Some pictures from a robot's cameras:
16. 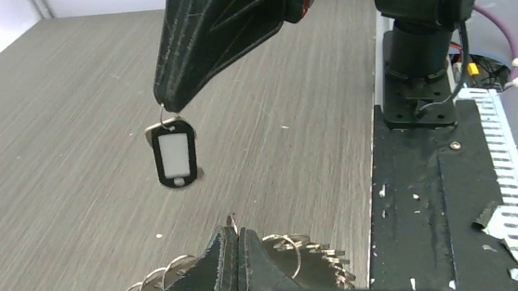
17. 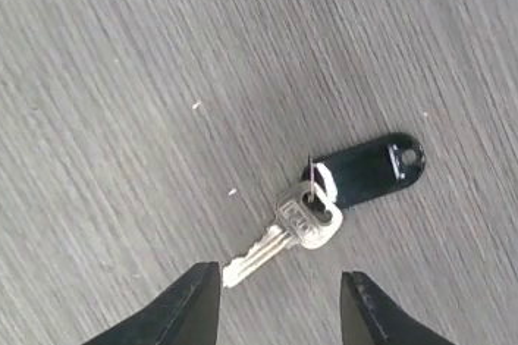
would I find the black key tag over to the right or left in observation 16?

left

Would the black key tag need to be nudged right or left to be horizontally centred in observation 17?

left

